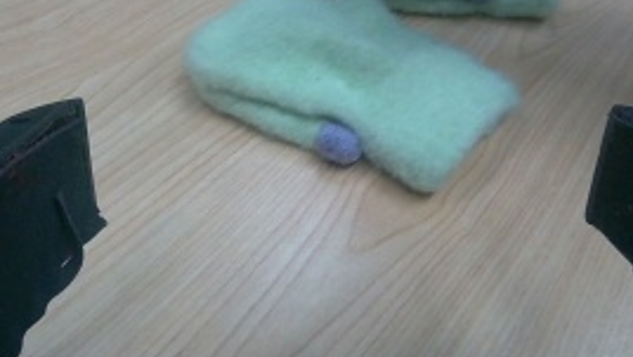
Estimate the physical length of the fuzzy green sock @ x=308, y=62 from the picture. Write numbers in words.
ten centimetres
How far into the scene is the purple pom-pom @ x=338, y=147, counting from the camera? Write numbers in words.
seventeen centimetres
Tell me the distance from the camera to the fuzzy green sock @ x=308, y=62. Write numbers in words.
eighteen centimetres
